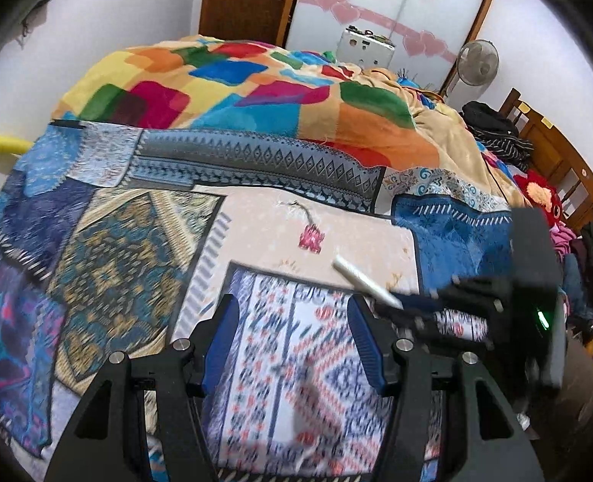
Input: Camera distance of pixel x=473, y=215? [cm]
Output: The depth is 33 cm.
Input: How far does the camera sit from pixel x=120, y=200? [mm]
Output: 208 mm.
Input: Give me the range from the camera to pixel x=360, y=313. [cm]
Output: Estimated at 10 cm.
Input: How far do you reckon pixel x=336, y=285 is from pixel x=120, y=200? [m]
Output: Somewhere around 0.25 m.
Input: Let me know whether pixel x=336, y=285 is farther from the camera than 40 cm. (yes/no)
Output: no
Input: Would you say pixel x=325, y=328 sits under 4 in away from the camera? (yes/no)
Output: no
